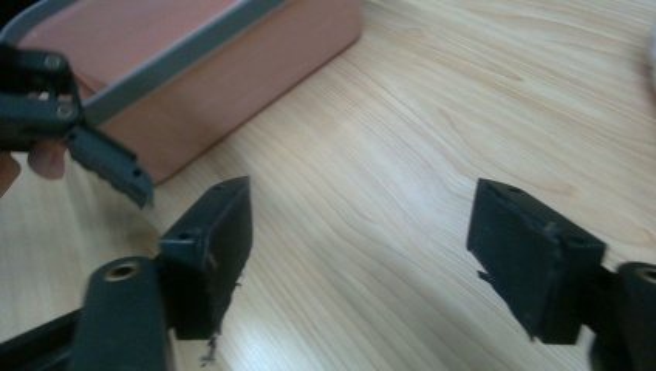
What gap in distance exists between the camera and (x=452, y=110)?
24.3cm

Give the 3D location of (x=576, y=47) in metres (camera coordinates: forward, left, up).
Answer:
(0.248, -0.185, 0.102)

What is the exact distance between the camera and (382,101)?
0.26 m

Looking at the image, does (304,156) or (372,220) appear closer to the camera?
(372,220)

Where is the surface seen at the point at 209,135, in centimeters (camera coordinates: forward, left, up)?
(26.6, 9.3, 3.9)

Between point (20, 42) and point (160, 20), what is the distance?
0.392ft

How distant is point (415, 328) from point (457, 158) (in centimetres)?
11.1

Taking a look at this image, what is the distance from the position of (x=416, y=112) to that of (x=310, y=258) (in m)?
0.13

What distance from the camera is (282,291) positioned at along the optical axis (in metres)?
0.20

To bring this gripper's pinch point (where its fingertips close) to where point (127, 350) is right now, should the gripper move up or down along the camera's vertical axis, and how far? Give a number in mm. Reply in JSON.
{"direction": "down", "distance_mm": 17}

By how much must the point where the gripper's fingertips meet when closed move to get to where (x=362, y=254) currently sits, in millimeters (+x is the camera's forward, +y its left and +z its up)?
(90, -12, -35)

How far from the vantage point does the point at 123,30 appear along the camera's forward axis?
337 mm

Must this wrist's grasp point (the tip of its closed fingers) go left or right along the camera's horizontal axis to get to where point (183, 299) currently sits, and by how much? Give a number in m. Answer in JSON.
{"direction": "left", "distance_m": 0.038}

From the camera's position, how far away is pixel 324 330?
185 millimetres

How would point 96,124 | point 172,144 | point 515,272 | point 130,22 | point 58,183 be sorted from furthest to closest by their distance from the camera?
point 130,22 → point 58,183 → point 172,144 → point 96,124 → point 515,272

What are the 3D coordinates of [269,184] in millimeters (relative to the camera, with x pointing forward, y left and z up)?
(245, 42, 0)

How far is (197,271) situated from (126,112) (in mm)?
186

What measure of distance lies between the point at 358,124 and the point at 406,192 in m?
0.07

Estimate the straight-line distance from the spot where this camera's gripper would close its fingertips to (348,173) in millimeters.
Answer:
123

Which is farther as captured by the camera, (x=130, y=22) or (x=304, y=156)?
(x=130, y=22)

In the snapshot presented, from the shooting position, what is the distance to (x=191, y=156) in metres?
0.27

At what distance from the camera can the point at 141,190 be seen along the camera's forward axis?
0.14m

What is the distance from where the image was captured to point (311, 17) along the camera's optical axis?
25.6 centimetres

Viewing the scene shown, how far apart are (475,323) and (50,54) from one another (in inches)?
9.05

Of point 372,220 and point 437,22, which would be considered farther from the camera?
point 437,22

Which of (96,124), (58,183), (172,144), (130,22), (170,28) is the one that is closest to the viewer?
(96,124)

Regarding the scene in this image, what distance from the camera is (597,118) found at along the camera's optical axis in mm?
214
